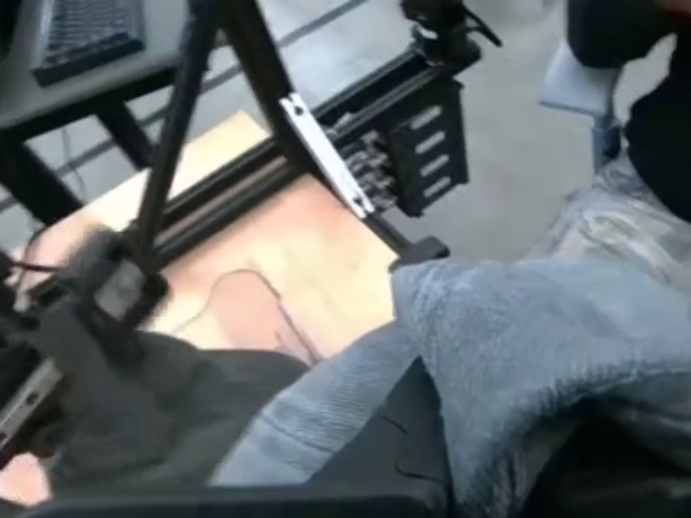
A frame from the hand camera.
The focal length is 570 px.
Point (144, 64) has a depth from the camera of 0.8 metres.
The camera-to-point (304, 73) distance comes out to 2.4 metres.
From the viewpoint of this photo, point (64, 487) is 0.4 metres away.
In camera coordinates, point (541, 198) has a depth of 1.7 metres.
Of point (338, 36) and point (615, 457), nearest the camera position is point (615, 457).
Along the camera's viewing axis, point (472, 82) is 2.2 metres out.
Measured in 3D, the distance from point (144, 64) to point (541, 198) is 1.3 metres.
